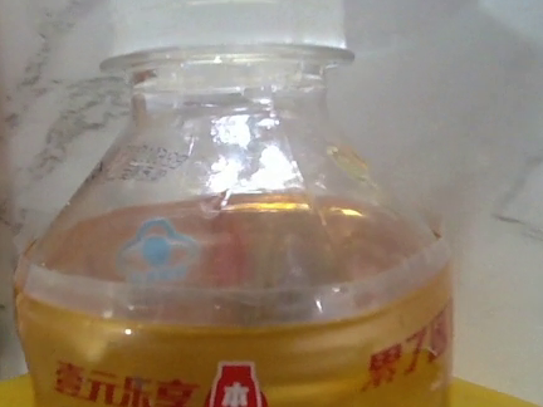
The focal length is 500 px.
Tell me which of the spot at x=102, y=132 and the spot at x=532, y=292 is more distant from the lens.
spot at x=102, y=132
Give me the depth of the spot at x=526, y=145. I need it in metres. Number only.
0.086
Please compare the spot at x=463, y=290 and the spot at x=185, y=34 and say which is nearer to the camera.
spot at x=185, y=34
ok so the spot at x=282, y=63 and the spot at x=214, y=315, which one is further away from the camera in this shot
spot at x=282, y=63
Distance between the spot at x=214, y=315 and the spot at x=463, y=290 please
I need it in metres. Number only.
0.062
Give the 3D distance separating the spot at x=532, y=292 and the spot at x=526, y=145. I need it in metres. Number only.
0.026
